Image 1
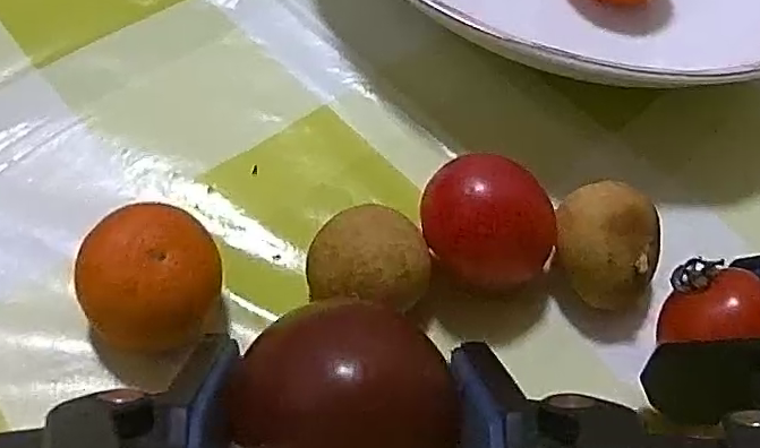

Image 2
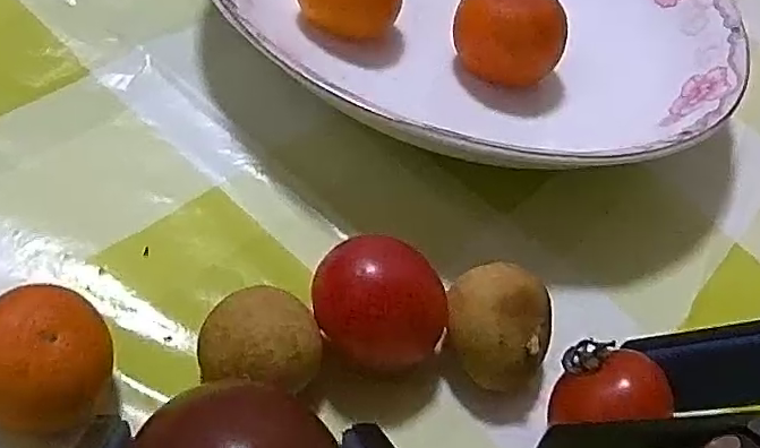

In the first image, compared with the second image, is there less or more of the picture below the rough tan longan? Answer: More
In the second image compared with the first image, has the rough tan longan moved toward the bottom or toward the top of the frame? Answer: Toward the bottom
